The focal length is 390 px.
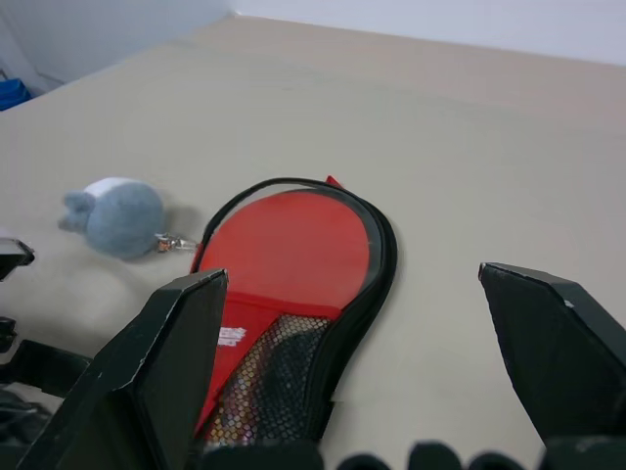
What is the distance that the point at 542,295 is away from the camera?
0.077 meters

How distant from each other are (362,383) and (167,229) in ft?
0.759

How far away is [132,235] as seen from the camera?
1.105 feet

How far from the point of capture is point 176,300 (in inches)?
2.96

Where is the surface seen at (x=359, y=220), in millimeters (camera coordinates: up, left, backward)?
(13, -47, -349)

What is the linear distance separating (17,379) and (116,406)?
0.254 meters

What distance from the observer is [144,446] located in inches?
2.42

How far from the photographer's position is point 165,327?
0.224 feet

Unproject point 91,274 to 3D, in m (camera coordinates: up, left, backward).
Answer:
(-0.035, 0.195, -0.345)

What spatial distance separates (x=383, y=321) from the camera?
11.16 inches

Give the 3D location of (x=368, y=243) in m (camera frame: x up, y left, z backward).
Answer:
(-0.007, -0.052, -0.330)

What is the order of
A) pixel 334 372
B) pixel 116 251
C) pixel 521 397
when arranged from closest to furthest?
pixel 521 397 < pixel 334 372 < pixel 116 251

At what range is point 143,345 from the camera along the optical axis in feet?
0.210

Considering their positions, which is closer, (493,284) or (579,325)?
(579,325)

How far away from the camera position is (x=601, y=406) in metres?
0.063

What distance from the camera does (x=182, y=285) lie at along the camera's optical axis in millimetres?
83

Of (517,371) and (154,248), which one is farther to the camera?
(154,248)

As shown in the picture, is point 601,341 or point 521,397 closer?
point 601,341

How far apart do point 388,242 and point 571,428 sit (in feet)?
0.863

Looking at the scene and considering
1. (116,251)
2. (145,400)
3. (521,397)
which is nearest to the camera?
(145,400)

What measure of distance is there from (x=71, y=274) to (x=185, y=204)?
0.122 metres

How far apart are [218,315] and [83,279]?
0.303 metres
